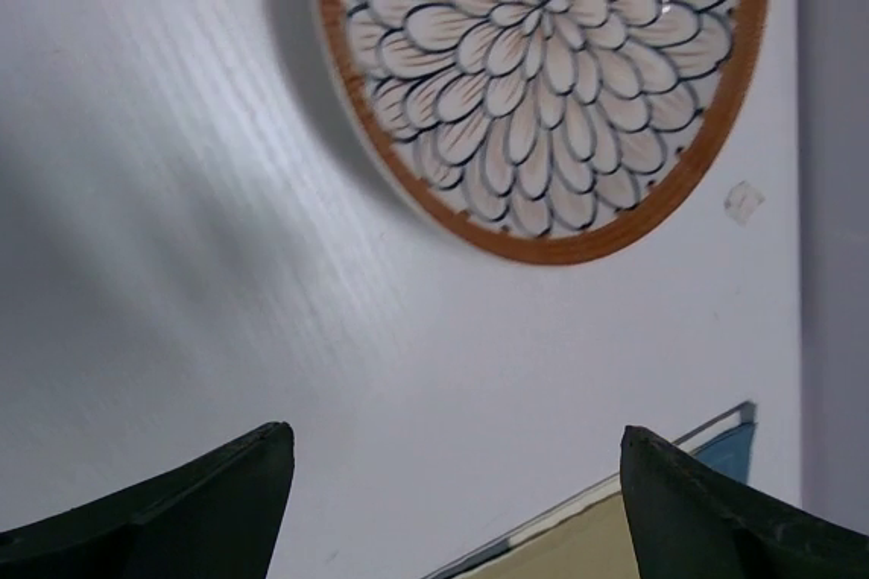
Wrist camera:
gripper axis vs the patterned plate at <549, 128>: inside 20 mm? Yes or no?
No.
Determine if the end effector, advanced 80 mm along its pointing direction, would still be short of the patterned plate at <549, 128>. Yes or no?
Yes.
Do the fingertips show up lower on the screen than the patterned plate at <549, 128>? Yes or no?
Yes.
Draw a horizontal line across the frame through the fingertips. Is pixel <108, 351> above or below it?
Above.
